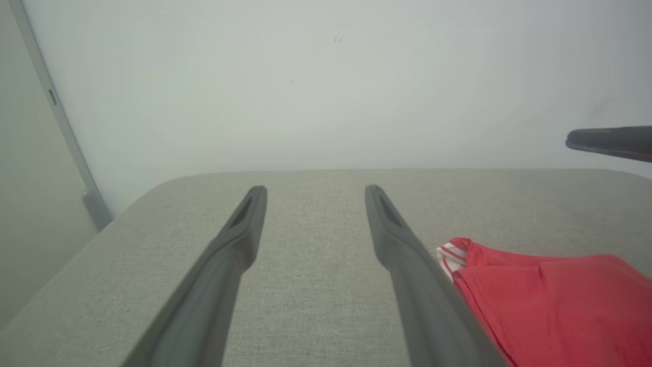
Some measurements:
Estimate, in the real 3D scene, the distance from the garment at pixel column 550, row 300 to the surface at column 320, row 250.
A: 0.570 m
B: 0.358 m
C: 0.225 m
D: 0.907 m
C

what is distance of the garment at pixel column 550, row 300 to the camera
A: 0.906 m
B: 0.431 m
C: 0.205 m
C

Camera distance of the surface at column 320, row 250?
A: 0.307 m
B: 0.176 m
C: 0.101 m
A

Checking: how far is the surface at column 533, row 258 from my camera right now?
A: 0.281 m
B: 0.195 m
A

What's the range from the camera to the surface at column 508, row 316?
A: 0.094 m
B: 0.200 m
B

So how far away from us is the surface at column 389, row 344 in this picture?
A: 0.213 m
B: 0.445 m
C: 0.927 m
A

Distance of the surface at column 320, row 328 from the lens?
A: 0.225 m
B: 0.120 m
A

